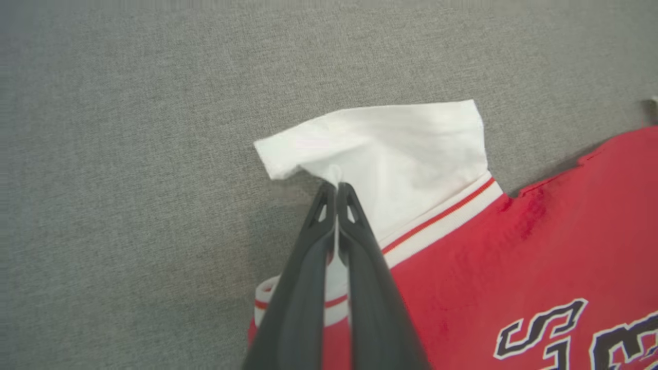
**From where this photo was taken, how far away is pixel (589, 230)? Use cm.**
Somewhere near 17.1 centimeters.

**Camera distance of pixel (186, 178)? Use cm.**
Approximately 14.8 centimeters.

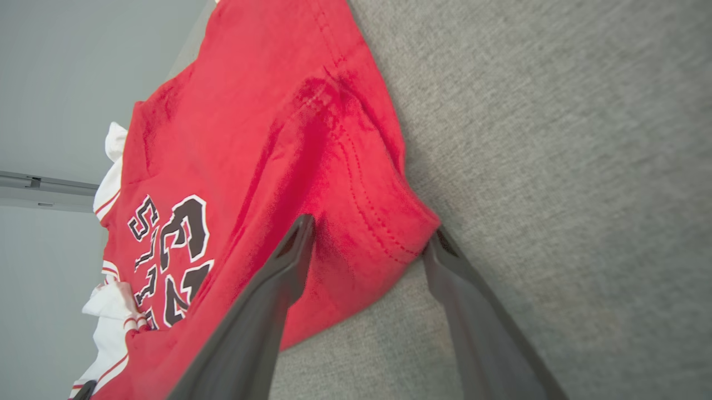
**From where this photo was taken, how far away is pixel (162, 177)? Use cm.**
Somewhere near 23.2 centimeters.

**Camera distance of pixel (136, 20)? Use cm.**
Approximately 59.5 centimeters.

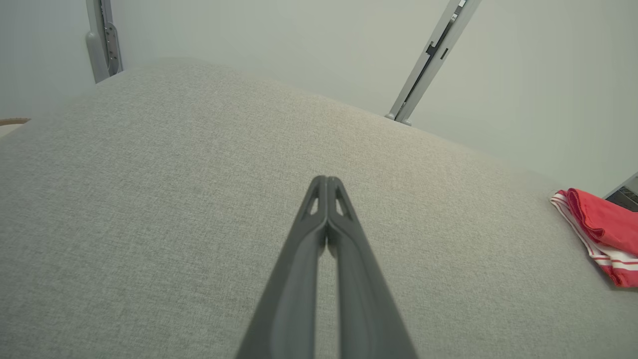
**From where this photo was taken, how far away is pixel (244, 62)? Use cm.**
Somewhere near 82.8 centimeters.

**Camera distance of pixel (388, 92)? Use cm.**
Approximately 85.9 centimeters.

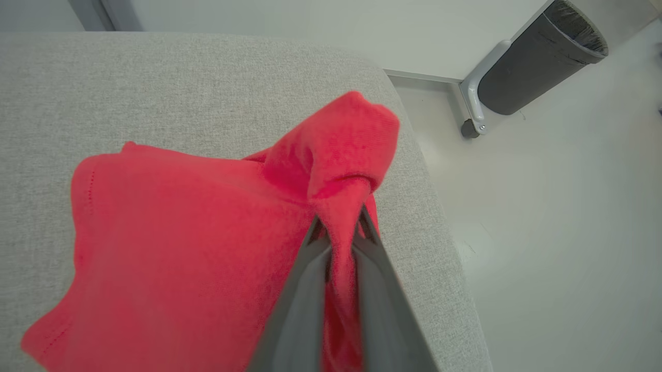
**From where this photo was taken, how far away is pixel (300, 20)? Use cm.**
Somewhere near 61.5 centimeters.

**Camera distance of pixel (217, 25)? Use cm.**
Approximately 59.2 centimeters.

